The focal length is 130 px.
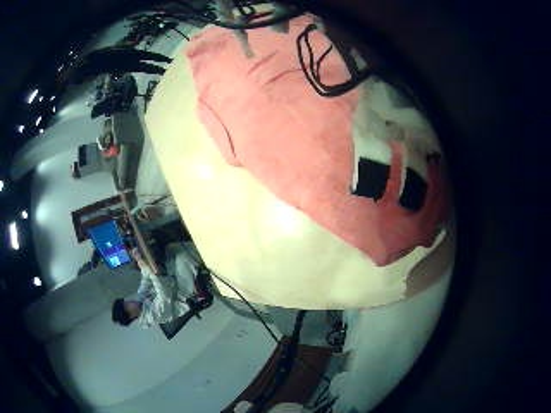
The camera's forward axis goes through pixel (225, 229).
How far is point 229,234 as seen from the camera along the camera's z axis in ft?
0.938

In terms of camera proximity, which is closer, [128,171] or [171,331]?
[171,331]

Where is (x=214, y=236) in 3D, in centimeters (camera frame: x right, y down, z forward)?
(-2.7, 1.9, 32.6)

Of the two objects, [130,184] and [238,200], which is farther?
[130,184]

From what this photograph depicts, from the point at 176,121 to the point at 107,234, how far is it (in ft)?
5.339

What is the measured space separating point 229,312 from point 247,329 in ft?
1.637

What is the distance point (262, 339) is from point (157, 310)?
1225mm

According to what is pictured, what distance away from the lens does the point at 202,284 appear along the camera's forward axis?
4.185ft

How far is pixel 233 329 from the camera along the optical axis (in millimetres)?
1528

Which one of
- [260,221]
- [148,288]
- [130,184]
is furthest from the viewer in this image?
[130,184]

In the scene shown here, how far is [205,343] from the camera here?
136.4 cm

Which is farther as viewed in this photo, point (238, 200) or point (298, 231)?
point (238, 200)

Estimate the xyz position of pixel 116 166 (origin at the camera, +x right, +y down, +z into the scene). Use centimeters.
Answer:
(-323.1, -187.4, 283.2)

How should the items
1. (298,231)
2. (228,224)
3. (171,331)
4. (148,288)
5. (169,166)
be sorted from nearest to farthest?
(298,231)
(228,224)
(169,166)
(171,331)
(148,288)

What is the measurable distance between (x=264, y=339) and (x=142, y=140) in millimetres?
3828

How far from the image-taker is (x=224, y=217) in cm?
27.6

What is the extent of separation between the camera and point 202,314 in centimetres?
194.8

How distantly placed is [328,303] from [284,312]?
383 millimetres

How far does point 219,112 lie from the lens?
6.20 inches

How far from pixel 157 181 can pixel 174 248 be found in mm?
1496

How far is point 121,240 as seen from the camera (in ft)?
4.516

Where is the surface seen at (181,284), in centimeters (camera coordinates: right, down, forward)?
(-40.6, 52.3, 111.0)

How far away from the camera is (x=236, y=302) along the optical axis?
5.905 ft
